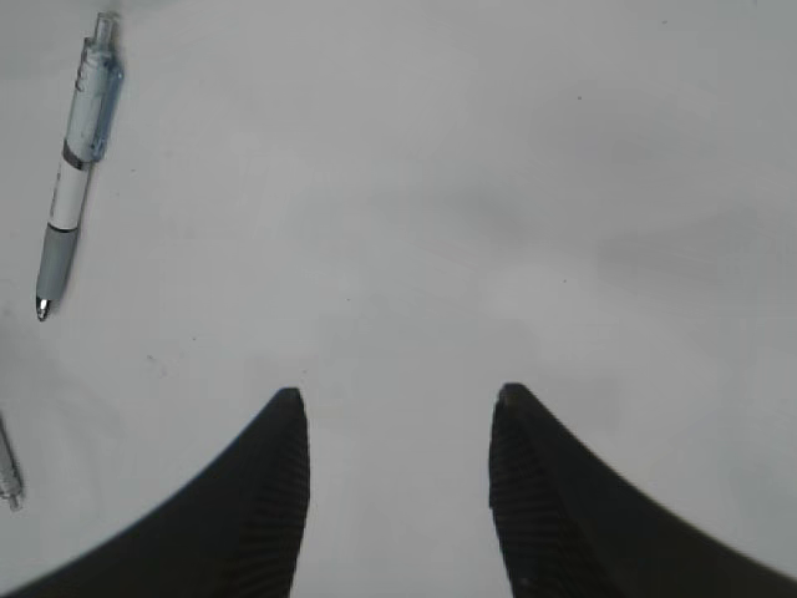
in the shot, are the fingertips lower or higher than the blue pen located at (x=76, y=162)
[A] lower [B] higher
A
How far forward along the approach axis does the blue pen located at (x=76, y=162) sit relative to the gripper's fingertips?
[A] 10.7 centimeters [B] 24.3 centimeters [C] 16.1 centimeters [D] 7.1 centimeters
C
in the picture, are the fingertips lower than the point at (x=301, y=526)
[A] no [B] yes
A
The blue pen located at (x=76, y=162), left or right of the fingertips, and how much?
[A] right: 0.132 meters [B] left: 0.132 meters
B
